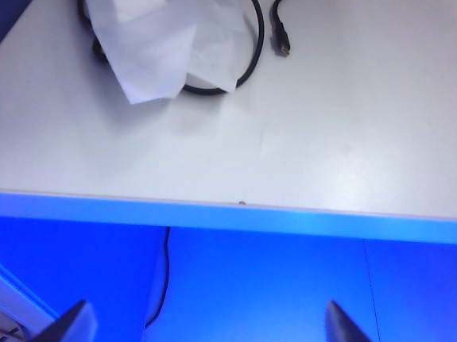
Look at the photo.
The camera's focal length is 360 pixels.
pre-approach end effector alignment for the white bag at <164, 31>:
Left: 3.7 centimeters; up: 4.5 centimeters
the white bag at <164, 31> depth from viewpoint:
20.6 centimeters
